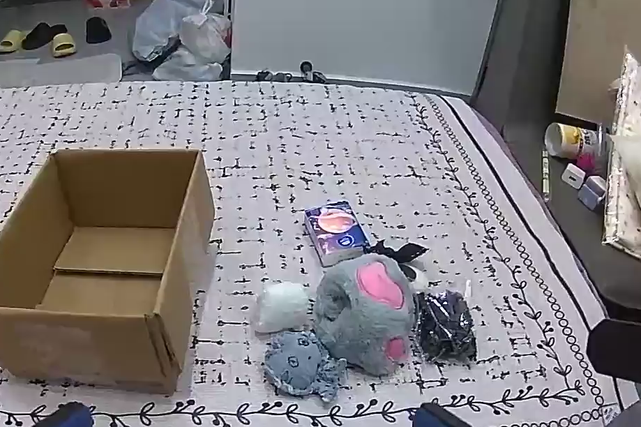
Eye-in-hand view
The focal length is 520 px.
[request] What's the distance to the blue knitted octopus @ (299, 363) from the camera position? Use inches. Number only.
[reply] 16.7
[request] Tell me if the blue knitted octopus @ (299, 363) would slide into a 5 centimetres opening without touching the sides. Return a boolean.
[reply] false
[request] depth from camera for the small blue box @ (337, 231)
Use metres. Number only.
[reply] 0.550
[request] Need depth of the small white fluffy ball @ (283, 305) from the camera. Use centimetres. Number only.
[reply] 44.4
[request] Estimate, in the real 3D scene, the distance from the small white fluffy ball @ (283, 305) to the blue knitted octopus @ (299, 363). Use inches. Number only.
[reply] 2.1
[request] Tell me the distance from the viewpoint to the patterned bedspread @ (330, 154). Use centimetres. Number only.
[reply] 69.2
